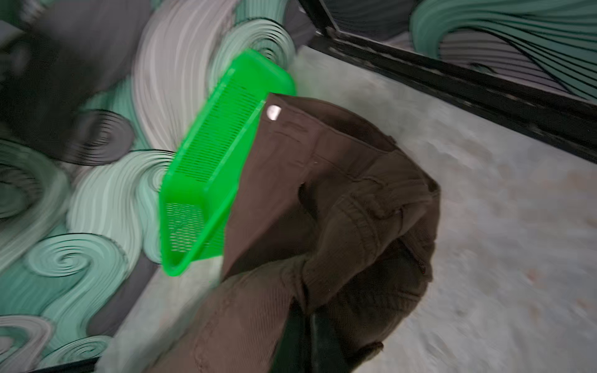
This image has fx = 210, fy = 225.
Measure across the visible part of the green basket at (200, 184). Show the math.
True size ~ 38.0 cm
Edge pixels: (166, 273), (265, 57)
Apparent size = sqrt((265 - 166)**2 + (273 - 57)**2) = 238 px
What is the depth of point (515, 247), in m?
0.18
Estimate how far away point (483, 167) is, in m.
0.21
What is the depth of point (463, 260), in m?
0.20
